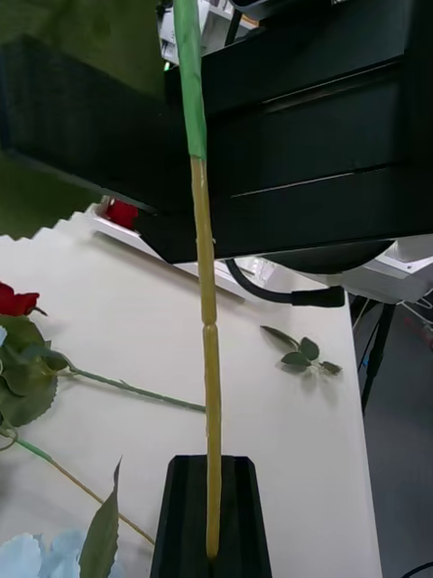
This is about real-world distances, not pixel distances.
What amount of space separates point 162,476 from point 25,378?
174 mm

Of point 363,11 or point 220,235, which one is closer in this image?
point 363,11

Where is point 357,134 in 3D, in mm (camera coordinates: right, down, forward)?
(38, -41, 93)

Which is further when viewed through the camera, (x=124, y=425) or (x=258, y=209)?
(x=124, y=425)

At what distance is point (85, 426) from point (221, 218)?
1.064ft

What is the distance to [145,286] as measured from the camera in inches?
22.91

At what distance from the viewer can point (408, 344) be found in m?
2.389

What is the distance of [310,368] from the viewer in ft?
1.881

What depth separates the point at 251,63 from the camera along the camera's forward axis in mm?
102

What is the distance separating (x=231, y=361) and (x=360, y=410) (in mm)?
214

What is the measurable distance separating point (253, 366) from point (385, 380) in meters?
1.741

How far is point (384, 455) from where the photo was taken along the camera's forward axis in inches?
60.20

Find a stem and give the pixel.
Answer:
[203,298]

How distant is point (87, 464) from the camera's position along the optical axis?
1.090ft

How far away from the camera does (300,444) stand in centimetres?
44.5

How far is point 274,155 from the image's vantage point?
10.2 cm

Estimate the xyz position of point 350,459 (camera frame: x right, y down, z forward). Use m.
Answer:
(0.176, 0.221, 0.455)

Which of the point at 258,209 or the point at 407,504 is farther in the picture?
the point at 407,504
